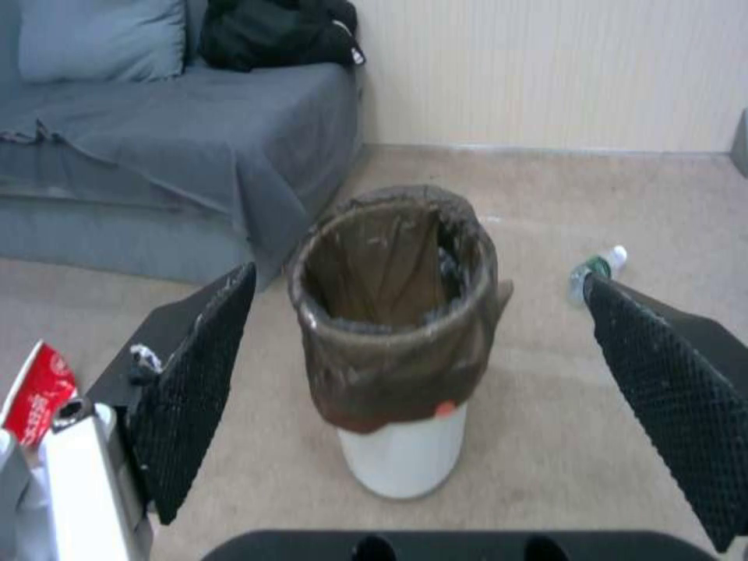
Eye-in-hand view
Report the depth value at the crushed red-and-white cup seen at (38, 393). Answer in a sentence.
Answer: The crushed red-and-white cup seen at (38, 393) is at a depth of 68.7 centimetres.
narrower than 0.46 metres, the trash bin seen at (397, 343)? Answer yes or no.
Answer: yes
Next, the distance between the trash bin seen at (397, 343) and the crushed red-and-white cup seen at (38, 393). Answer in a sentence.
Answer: Measured in 3D, the distance from the trash bin seen at (397, 343) to the crushed red-and-white cup seen at (38, 393) is 70.2 centimetres.
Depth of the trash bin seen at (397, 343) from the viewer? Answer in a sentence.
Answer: From where the picture was taken, the trash bin seen at (397, 343) is about 39.0 centimetres away.
